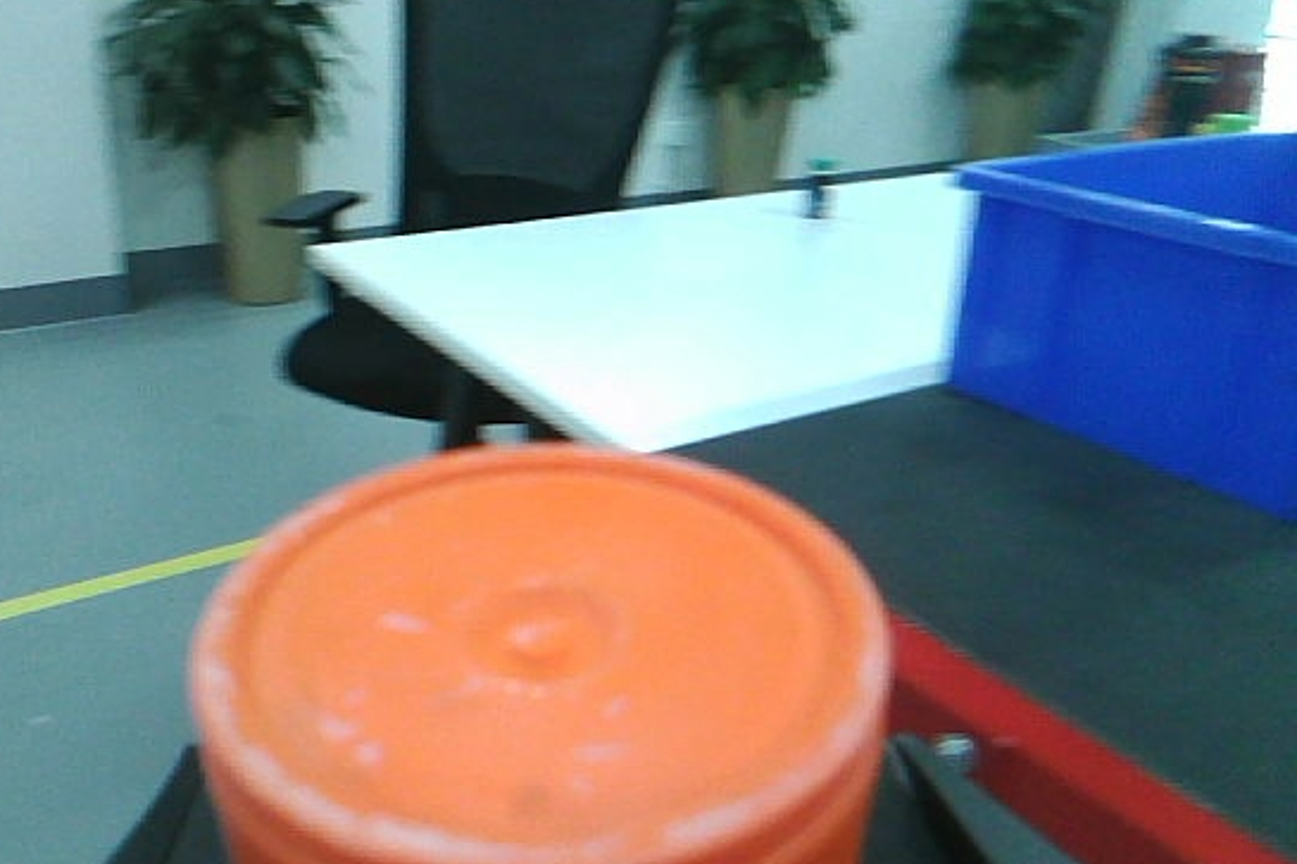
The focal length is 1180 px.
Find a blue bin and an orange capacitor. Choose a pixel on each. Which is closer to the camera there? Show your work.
Blue bin: at (1143, 301), depth ≈ 75.7 cm
Orange capacitor: at (541, 753), depth ≈ 7.0 cm
Comparison: 7.0 < 75.7
Closer: orange capacitor
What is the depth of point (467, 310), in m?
1.187
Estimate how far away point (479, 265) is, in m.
1.317
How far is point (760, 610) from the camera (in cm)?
8.1
